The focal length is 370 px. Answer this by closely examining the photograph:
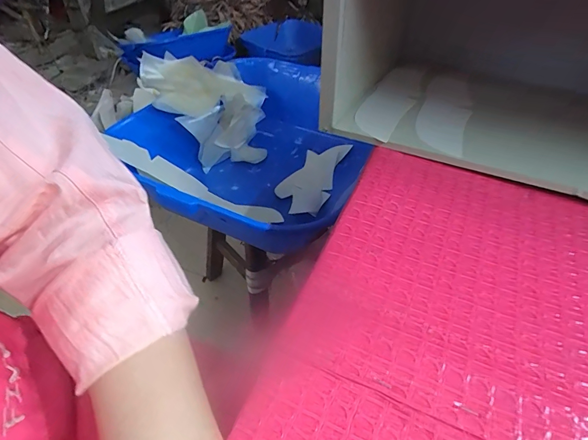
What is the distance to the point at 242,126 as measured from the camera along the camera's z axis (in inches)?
40.60

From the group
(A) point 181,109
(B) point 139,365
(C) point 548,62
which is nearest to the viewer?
(B) point 139,365

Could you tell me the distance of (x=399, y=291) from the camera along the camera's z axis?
30.6 centimetres

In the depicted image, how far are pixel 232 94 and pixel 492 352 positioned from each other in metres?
0.861

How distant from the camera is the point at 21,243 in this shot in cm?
20.5

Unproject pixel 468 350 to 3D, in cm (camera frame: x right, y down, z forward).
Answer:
(12.7, 9.5, 26.7)

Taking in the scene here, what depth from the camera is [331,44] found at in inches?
16.84

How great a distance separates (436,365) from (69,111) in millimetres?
296

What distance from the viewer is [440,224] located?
368 millimetres

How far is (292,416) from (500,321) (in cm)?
17.8

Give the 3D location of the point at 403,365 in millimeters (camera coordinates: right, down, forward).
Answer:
(76, 102, 256)

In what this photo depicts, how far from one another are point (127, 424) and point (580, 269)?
371mm

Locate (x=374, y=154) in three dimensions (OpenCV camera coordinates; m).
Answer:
(0.103, -0.084, 0.465)

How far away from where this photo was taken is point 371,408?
239 mm

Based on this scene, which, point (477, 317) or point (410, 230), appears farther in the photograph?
point (410, 230)

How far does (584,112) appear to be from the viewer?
2.010 feet

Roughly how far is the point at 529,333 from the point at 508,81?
468mm

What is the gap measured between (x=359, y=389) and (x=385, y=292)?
0.279 ft

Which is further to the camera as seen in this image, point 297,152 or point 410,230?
point 297,152

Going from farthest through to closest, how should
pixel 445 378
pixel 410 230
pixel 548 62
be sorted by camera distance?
pixel 548 62 → pixel 410 230 → pixel 445 378

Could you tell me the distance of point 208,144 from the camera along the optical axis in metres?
0.941

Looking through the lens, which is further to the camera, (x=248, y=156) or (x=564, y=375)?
(x=248, y=156)

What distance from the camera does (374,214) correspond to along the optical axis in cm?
37.5
